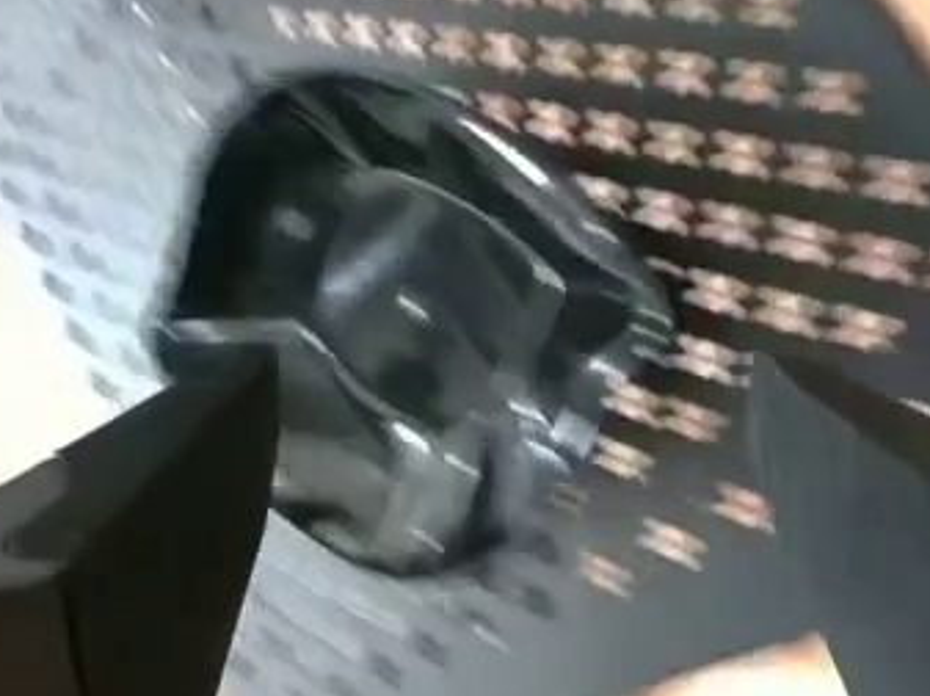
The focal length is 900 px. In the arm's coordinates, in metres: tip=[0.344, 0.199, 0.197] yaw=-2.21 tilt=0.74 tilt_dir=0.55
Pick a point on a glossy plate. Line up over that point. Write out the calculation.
Glossy plate: pixel (420, 346)
Going straight down, the gripper lands at: (704, 334)
Offset right in the picture ~ -0.047 m
Offset up in the picture ~ -0.005 m
Picture right, in the arm's axes = (cos(yaw), sin(yaw)) = (cos(-2.21), sin(-2.21)) = (-0.597, -0.803)
Picture up, in the arm's axes = (-sin(yaw), cos(yaw)) = (0.803, -0.597)
Move = offset right * picture right + offset up * picture up = -0.047 * (-0.597, -0.803) + (-0.005) * (0.803, -0.597) = (0.024, 0.041) m
New position = tip + move = (0.344, 0.199) + (0.024, 0.041) = (0.368, 0.240) m
Length of the move = sqrt(0.024**2 + 0.041**2) = 0.048 m
Lined up before moving (within 0.02 m)? 0.048 >= 0.02, so no
